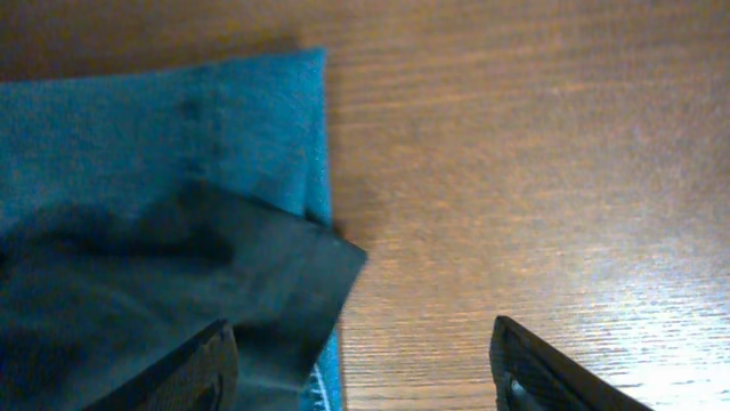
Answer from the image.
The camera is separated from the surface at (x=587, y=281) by 0.19 m.
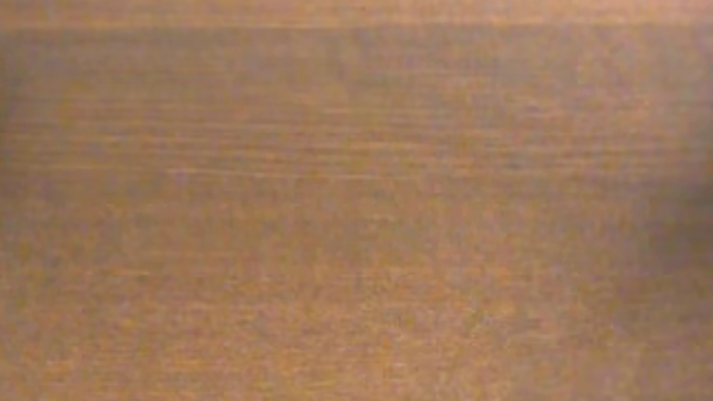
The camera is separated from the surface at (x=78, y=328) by 0.34 m.
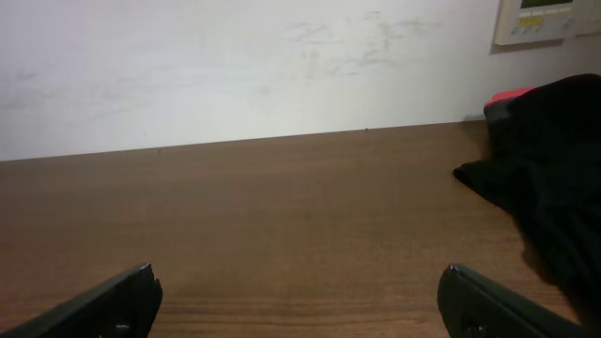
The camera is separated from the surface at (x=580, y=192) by 0.31 m.
